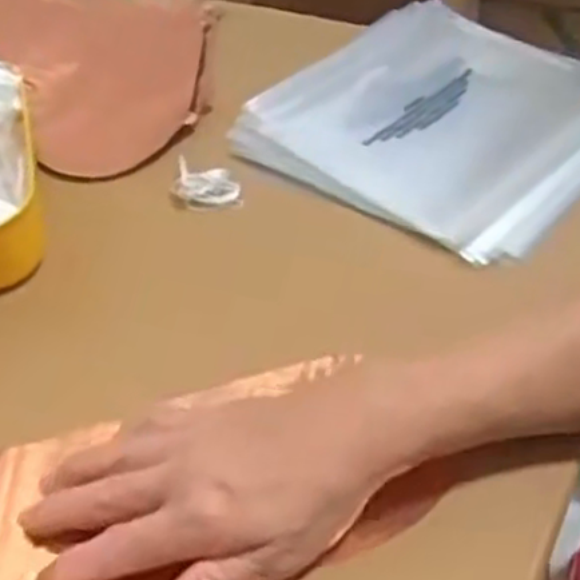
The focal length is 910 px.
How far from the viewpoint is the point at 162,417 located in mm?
453

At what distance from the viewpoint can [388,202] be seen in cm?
58.0

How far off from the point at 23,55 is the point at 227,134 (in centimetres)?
20.4

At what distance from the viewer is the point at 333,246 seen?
581mm

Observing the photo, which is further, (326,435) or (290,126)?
(290,126)

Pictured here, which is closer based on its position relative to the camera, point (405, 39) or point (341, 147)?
point (341, 147)

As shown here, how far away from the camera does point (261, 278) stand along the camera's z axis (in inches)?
23.15

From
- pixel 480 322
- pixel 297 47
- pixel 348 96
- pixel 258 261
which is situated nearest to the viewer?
pixel 480 322

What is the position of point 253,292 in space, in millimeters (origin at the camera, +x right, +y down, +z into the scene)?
(-22, 1, 588)

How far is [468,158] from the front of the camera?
0.60 m

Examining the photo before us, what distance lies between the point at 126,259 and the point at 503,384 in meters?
0.29

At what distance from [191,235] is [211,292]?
42 millimetres

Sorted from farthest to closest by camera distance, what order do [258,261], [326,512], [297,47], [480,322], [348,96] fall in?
[297,47] > [348,96] > [258,261] > [480,322] > [326,512]

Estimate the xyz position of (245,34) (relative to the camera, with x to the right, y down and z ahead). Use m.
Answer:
(-0.038, -0.219, 0.775)

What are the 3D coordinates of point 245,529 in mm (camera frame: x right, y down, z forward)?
(-18, 103, 406)

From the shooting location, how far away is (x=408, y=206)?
1.885ft

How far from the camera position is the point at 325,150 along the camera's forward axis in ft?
2.01

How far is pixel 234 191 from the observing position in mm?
611

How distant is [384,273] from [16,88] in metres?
0.28

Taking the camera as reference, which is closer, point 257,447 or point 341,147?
point 257,447

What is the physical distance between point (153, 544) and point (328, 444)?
0.09m

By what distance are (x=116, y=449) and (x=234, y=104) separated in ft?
1.30

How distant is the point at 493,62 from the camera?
65.4 cm
